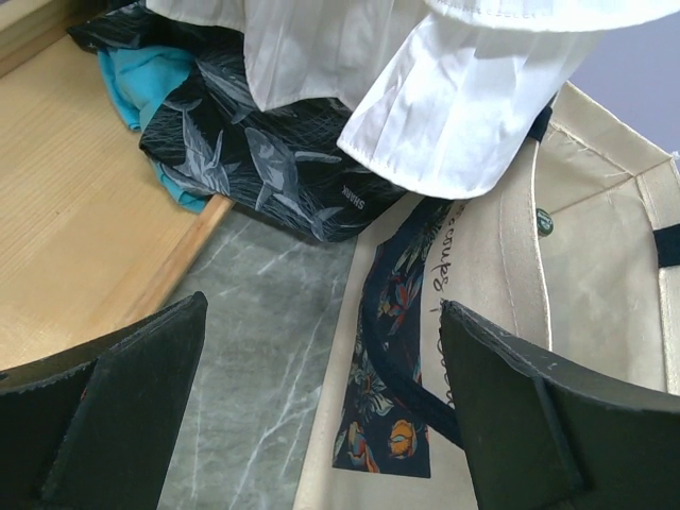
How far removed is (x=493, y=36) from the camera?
0.179 metres

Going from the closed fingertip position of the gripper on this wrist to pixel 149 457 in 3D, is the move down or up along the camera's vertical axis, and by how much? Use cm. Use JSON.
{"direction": "down", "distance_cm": 3.5}

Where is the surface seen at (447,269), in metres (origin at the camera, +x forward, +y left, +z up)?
(0.277, -0.073, -0.008)

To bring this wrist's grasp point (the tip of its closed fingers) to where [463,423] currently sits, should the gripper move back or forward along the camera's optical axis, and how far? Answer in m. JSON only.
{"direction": "back", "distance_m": 0.031}

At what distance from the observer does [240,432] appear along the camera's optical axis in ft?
1.163

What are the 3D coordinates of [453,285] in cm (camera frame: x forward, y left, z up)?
(26.6, -7.3, -1.8)

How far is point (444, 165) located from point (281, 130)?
0.199 m

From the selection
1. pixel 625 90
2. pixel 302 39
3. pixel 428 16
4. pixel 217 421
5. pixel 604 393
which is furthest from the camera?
pixel 625 90

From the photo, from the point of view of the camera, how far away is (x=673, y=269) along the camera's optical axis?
310 millimetres

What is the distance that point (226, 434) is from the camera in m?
0.349

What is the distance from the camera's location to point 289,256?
1.437ft

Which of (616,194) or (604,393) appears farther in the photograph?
(616,194)

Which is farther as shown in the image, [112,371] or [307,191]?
[307,191]

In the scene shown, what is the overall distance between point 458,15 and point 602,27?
0.057 m

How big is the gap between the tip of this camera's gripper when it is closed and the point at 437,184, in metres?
0.103

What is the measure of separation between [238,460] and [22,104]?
1.175ft

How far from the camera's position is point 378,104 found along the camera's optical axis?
22.2 cm

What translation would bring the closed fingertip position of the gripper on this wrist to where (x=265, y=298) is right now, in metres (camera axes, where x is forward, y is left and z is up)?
(0.259, 0.066, -0.022)

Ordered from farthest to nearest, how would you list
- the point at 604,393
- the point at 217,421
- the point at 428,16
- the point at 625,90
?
the point at 625,90, the point at 217,421, the point at 428,16, the point at 604,393

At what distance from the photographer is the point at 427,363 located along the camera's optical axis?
0.879 ft

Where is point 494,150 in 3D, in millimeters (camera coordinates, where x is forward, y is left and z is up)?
(213, -80, 55)

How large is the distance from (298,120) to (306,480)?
0.314 m

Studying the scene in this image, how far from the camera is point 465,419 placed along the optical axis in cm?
11.7

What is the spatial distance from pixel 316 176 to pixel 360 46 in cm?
12.9

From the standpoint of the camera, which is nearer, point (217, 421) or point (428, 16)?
point (428, 16)

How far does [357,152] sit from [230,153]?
18.0 centimetres

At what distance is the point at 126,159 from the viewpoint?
383mm
